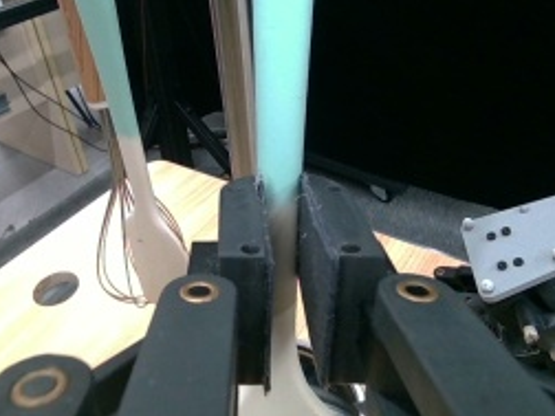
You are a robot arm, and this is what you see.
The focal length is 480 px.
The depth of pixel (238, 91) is 0.20m.
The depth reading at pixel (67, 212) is 1.51m.
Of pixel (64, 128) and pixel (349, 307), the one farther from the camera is pixel (64, 128).
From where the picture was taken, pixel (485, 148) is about 1.22m away.
